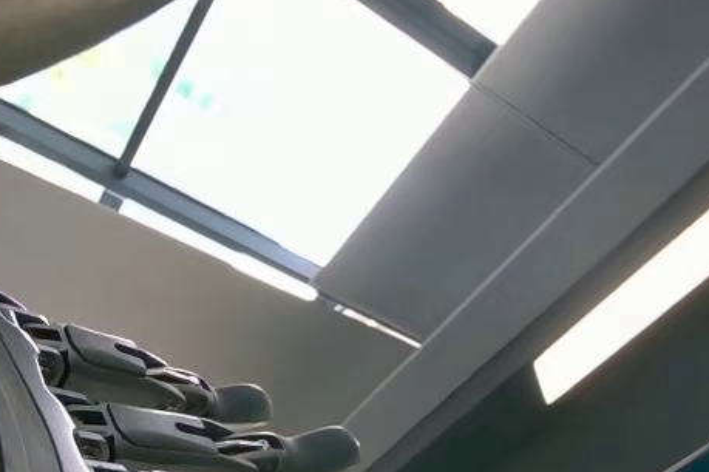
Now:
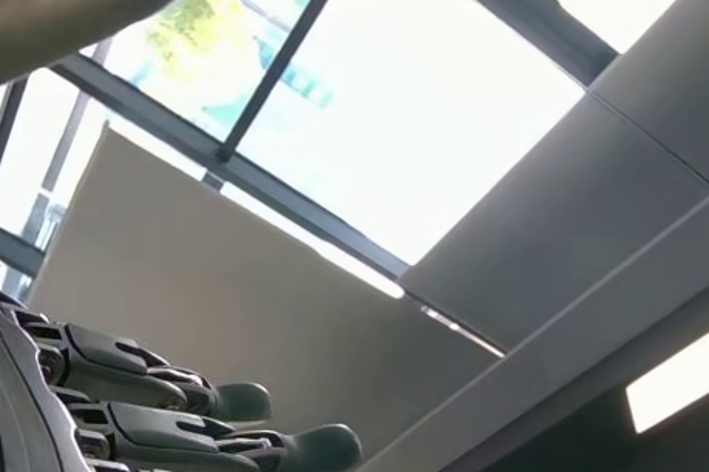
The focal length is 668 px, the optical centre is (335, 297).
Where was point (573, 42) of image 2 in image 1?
[456, 37]
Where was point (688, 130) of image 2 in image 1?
[567, 114]
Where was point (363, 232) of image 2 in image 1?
[272, 238]
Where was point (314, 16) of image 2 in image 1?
[199, 25]
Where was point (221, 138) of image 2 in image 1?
[116, 153]
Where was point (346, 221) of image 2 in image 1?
[255, 229]
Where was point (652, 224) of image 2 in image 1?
[545, 205]
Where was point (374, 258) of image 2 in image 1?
[285, 263]
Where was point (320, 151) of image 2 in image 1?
[219, 161]
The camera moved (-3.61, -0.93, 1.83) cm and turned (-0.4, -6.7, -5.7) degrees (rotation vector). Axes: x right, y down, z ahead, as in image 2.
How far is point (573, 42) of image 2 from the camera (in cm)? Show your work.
Match in image 1: (456, 37)
Lens distortion: small
Corrected for the turn = (456, 37) rotated by (0.4, 6.7, 5.7) degrees = (566, 41)
Parallax in x = 566 - 573 = -7 px, too small to triangulate
Estimated depth ≈ 267.9 cm
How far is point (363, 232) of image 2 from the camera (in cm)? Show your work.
Match in image 1: (272, 238)
Lens distortion: small
Corrected for the turn = (272, 238) rotated by (0.4, 6.7, 5.7) degrees = (357, 231)
Parallax in x = 357 - 363 = -6 px, too small to triangulate
Estimated depth ≈ 320.8 cm
